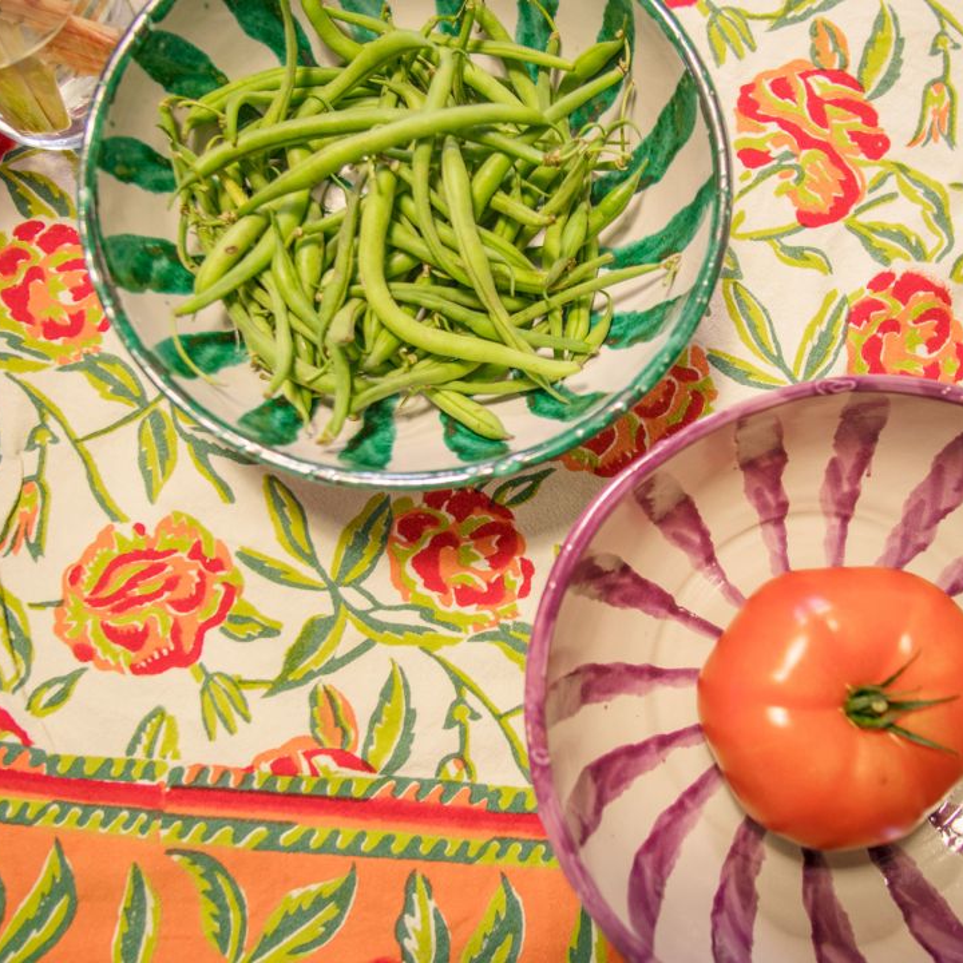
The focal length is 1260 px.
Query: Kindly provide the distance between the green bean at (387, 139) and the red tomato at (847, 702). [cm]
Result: 23 cm.
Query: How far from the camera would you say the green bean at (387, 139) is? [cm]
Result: 42 cm.
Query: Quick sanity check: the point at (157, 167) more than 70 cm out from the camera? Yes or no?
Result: No.
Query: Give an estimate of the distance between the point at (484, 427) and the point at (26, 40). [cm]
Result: 21 cm.
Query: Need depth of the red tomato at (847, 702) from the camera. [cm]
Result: 39 cm.
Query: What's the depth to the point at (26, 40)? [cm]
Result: 44 cm.
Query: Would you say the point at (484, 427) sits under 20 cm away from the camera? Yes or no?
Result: No.
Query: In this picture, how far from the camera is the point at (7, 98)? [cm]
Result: 46 cm.
